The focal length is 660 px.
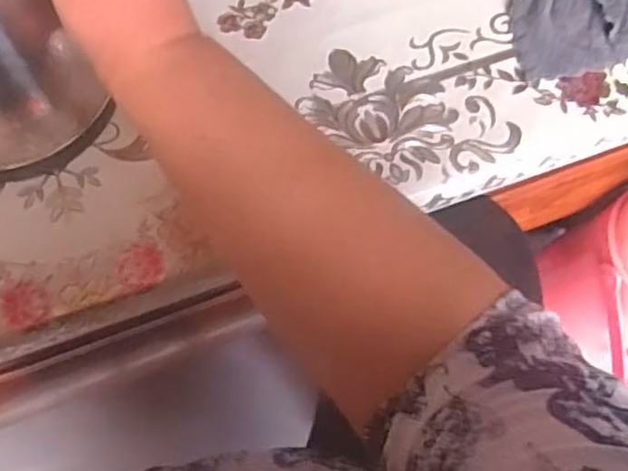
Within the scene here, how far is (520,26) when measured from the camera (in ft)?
1.612

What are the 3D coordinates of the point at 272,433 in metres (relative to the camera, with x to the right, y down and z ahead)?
(-0.051, 0.229, 0.779)

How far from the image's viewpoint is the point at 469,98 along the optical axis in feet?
1.545

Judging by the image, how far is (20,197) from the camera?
0.404 meters

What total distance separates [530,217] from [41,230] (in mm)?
507

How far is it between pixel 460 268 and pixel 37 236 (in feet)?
0.831

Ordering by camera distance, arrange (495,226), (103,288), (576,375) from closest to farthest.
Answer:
(576,375), (103,288), (495,226)

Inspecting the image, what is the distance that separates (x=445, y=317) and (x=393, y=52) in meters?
0.239

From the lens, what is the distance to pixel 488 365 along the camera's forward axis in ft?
0.935

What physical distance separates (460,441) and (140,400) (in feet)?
2.196

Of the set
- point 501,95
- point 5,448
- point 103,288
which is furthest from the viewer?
point 5,448

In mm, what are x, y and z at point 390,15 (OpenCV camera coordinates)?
(53, -158, 484)

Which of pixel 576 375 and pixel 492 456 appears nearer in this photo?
pixel 492 456

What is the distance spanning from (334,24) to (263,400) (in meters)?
0.483

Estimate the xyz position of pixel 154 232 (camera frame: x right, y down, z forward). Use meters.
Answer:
(-0.100, -0.002, 0.406)

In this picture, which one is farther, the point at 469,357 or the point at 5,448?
the point at 5,448

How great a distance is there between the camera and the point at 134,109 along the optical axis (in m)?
0.296

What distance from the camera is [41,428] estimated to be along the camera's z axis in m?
0.830

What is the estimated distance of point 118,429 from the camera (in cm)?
84.6

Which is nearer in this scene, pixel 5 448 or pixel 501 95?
pixel 501 95

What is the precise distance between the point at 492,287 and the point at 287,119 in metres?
0.118

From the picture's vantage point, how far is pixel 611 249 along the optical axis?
71.6 cm

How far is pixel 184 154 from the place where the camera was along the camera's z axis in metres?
0.303
